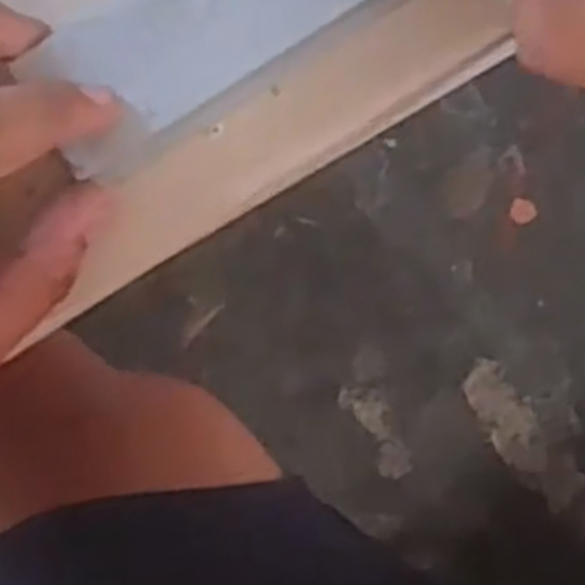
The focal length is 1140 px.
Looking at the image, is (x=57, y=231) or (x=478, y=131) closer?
(x=57, y=231)

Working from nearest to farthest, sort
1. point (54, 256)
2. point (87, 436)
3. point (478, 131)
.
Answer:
point (54, 256), point (87, 436), point (478, 131)

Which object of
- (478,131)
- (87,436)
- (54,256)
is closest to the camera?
(54,256)

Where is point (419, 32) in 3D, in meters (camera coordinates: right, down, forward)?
(0.037, -0.077, 0.336)

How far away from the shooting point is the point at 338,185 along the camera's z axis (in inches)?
35.56

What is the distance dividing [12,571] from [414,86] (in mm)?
351

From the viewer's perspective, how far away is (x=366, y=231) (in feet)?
2.95

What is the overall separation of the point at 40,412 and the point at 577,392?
1.530 ft

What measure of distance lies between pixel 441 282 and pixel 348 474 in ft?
0.57

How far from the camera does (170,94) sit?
33.3 cm

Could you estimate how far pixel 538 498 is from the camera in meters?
0.90

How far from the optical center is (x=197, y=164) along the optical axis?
1.145ft

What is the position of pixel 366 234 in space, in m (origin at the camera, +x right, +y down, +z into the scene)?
(0.059, -0.046, 0.900)

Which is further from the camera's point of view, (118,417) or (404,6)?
(118,417)

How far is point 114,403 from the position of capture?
1.877 feet

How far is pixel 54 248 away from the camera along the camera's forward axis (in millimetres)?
332

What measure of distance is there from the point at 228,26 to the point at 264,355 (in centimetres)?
60.4

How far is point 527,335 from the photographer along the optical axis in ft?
2.89

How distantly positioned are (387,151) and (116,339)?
261 mm

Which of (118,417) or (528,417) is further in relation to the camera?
(528,417)

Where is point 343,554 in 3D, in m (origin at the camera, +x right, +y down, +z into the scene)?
(0.027, 0.139, 0.602)

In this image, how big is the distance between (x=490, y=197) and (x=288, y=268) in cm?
16.8

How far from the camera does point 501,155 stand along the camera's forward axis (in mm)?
879
